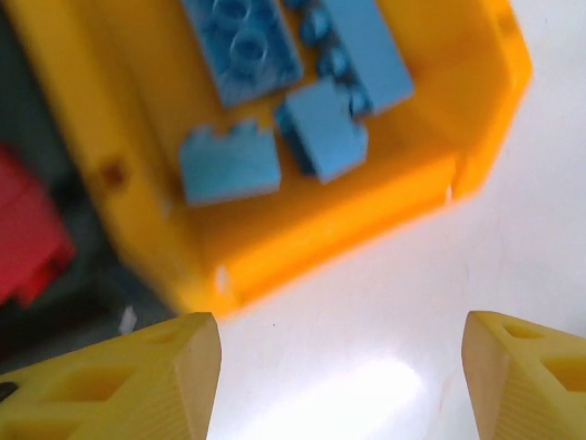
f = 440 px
From the camera's view, is the yellow bin at (484, 51) to the left of my hand?
Answer: No.
Would the red brick at (16, 228) need to be moved right to sit directly in line with the unmoving gripper?
Answer: Yes.
The red brick at (16, 228) doesn't move. Which direction in the frame, up or down, does the yellow bin at (484, 51) have to travel to reach it?
Answer: down
